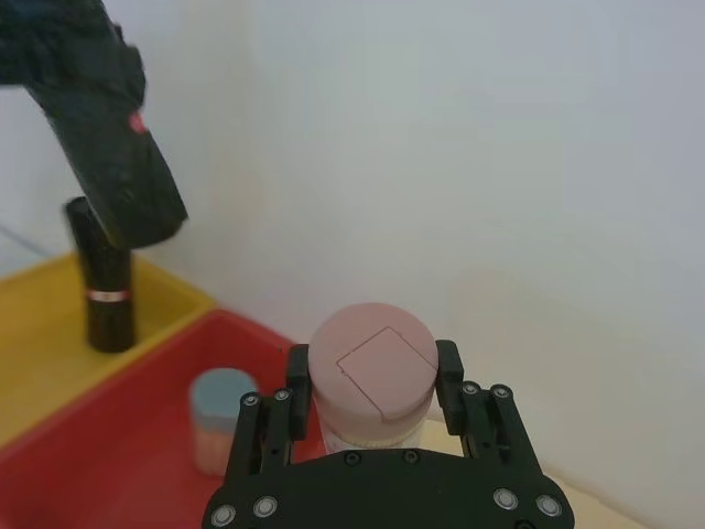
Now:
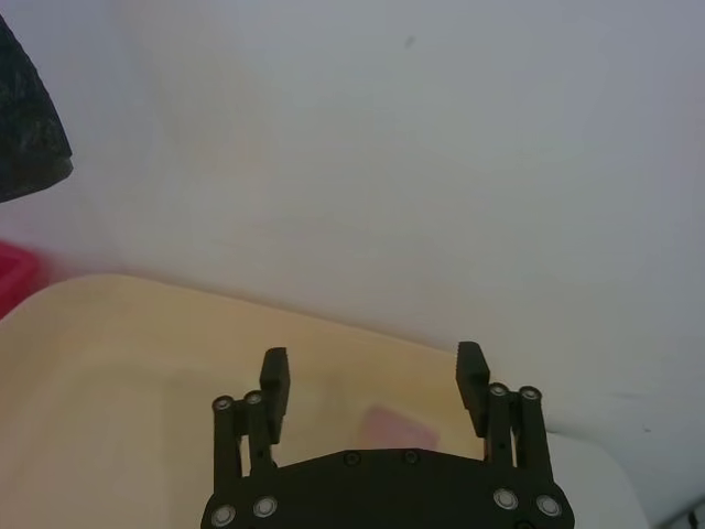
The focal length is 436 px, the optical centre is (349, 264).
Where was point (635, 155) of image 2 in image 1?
out of view
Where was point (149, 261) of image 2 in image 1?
hidden
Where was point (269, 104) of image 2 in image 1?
[627, 316]
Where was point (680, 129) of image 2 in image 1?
out of view
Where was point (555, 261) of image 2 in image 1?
out of view
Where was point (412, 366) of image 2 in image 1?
out of view
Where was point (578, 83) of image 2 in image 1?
out of view
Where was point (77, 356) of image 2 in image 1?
hidden
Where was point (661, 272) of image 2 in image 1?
out of view
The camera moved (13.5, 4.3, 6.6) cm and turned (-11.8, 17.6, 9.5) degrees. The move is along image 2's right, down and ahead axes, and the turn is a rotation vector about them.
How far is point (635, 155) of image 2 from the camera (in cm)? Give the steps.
Match in image 1: out of view, so can't triangulate
Depth ≈ 26.6 cm
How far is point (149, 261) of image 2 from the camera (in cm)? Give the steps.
Match in image 1: hidden, so can't triangulate
Depth ≈ 32.9 cm
